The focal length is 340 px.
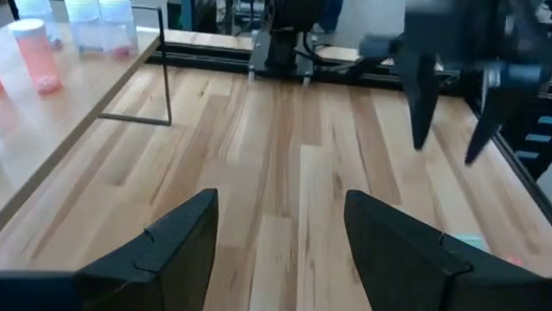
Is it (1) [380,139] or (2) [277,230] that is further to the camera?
(1) [380,139]

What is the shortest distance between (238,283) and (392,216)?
28.7 cm

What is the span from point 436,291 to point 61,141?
0.28 m

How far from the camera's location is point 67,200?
0.40 metres

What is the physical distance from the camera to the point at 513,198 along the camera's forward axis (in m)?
0.48

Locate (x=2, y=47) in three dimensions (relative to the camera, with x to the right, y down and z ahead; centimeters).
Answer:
(-31.5, -12.4, 36.6)

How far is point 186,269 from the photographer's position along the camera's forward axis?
69 millimetres

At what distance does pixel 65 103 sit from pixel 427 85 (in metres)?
0.33

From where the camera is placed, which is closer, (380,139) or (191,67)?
(380,139)

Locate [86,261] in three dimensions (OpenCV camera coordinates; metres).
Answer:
(-0.196, 0.109, 0.340)

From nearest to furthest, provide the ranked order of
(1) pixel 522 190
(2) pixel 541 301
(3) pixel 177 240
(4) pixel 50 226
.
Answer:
(2) pixel 541 301
(3) pixel 177 240
(4) pixel 50 226
(1) pixel 522 190

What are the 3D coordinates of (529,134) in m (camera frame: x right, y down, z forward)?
(0.515, -0.043, 0.712)

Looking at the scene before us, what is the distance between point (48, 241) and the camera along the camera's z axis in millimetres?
352

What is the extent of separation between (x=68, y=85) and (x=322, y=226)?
0.31m

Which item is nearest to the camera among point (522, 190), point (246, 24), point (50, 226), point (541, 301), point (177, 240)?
point (541, 301)

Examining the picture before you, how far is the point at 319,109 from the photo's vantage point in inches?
23.89

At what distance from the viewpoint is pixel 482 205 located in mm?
461

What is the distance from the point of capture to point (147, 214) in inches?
15.53

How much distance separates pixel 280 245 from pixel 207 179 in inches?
5.31

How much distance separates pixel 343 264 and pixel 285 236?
0.07m

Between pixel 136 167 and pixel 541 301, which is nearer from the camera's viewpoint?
pixel 541 301

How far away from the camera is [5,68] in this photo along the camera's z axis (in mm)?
332

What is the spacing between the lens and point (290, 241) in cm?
38.7
